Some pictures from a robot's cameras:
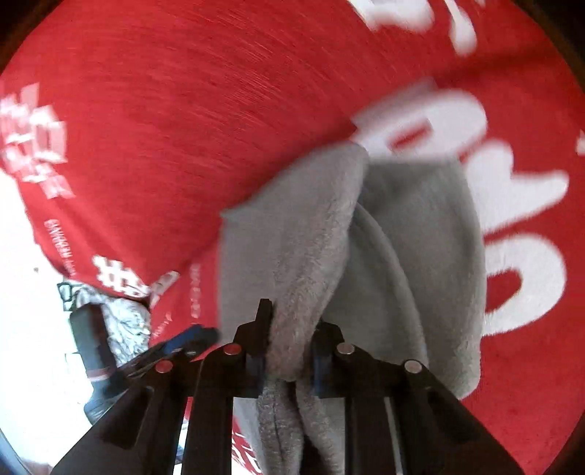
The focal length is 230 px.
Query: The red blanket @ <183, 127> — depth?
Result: 16 cm
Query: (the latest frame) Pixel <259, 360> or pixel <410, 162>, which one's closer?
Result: Pixel <259, 360>
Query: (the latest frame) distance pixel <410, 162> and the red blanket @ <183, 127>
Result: 19 cm
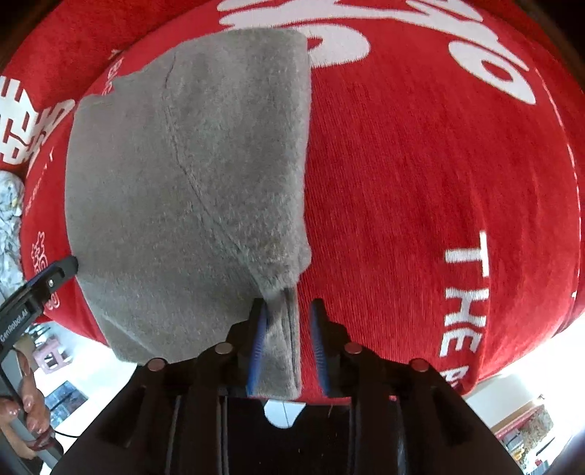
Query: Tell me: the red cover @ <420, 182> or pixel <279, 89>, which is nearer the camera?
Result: Pixel <279, 89>
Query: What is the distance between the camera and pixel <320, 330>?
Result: 9 cm
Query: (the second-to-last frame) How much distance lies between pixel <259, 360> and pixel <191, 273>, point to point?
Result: 44 cm
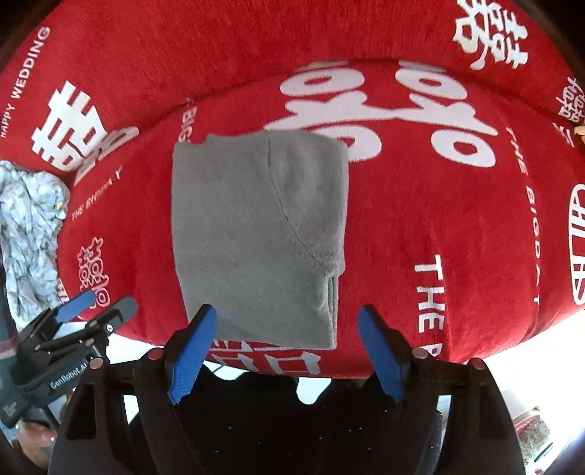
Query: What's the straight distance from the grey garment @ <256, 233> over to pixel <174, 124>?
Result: 33 cm
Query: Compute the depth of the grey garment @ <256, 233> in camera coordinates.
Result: 25 cm
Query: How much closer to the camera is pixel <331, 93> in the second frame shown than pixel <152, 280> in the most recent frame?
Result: 24 cm
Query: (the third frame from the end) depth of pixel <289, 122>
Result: 18 cm
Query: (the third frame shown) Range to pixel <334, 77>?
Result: 29 cm
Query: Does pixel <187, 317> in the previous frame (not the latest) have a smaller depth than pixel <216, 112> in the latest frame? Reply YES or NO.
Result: YES
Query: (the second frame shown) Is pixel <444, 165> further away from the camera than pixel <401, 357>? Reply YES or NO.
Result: NO
